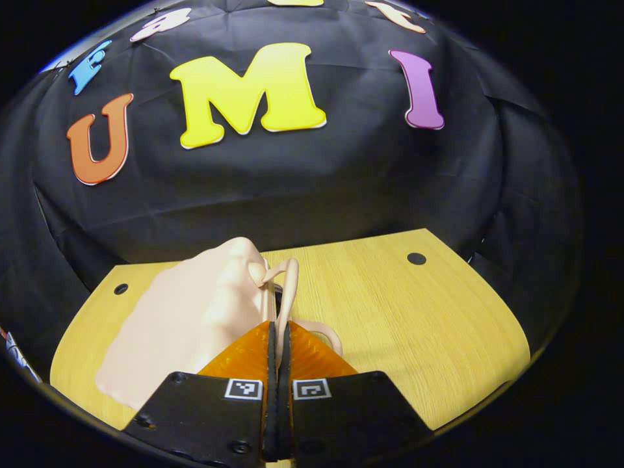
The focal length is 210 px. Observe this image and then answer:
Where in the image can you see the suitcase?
(186, 318)

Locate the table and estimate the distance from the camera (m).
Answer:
(420, 325), 0.297 m

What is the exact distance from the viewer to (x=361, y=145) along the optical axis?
440 millimetres

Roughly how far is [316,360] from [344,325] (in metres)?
0.263

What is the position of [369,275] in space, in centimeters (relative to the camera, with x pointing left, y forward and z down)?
(-13.0, 44.3, 10.4)

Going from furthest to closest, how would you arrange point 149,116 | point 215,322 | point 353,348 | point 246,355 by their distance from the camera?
point 149,116 > point 353,348 > point 215,322 > point 246,355

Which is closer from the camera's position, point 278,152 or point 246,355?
point 246,355

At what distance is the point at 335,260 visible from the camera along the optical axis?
50.3 centimetres

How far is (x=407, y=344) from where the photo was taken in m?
0.267

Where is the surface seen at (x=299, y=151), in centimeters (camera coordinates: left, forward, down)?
(2.3, 42.9, -20.9)

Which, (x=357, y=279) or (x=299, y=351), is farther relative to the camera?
(x=357, y=279)

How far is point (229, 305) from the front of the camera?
14.9 centimetres

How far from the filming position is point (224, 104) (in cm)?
35.1

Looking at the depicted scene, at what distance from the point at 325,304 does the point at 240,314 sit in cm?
25.4

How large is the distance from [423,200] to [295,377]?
24.35 inches

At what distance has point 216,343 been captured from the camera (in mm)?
114

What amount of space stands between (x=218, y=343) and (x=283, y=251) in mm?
439

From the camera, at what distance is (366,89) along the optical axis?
1.211 ft

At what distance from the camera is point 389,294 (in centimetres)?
38.2
